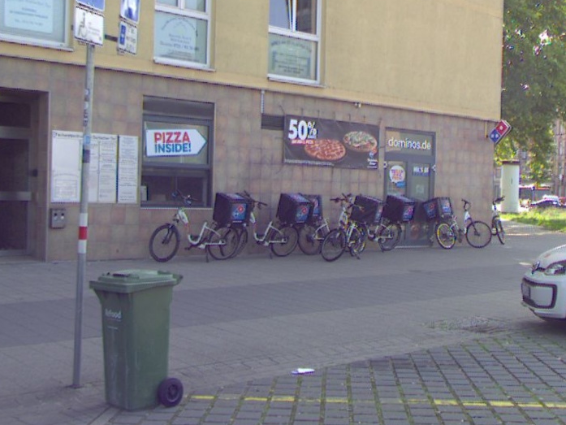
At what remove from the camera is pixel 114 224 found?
46.9 ft

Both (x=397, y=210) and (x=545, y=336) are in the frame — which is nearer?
(x=545, y=336)

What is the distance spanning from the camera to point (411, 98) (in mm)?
19446

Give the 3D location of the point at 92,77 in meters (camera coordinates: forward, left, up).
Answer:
(13.87, 3.29, 2.24)

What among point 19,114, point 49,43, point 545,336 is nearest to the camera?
point 545,336

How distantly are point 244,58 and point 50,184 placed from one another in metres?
4.75

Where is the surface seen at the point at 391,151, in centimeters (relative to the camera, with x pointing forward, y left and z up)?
(1927, -259, 141)

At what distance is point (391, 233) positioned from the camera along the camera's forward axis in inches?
727

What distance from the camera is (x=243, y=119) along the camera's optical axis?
16155 millimetres

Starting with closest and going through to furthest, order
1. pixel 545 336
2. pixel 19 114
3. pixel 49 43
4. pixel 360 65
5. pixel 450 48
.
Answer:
pixel 545 336, pixel 49 43, pixel 19 114, pixel 360 65, pixel 450 48

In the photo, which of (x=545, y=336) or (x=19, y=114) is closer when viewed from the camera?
(x=545, y=336)

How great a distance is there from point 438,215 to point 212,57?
7.37 m

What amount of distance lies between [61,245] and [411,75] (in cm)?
971

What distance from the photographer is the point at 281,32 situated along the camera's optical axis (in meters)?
16.8

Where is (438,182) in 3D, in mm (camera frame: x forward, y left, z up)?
(20391, -3924, 727)

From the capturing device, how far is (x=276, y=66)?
1680 centimetres

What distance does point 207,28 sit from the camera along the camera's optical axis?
15.4m

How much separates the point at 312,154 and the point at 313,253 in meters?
2.22

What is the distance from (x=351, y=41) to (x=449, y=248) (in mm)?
5248

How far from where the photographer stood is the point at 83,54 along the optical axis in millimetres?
13650

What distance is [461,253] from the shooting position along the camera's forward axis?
709 inches

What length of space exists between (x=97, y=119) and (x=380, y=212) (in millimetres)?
6157

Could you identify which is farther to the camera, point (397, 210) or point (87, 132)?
point (397, 210)
